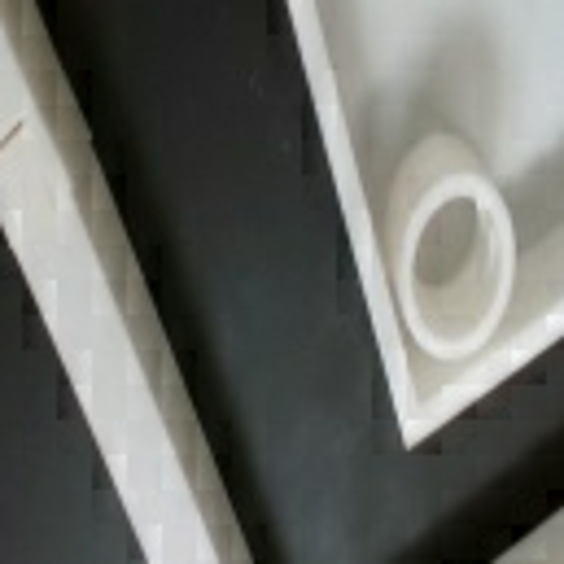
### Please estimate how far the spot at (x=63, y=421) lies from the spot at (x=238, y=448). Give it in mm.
Close to 62mm.

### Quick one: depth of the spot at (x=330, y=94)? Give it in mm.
It's roughly 191mm from the lens.

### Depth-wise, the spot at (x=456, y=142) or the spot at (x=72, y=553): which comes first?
Looks like the spot at (x=456, y=142).

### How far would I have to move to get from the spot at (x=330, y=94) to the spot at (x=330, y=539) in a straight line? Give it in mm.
I get 104mm.

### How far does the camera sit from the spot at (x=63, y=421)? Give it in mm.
Around 237mm.

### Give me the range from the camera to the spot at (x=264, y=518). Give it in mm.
It's 251mm away.

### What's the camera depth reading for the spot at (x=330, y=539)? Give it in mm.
Depth: 254mm.

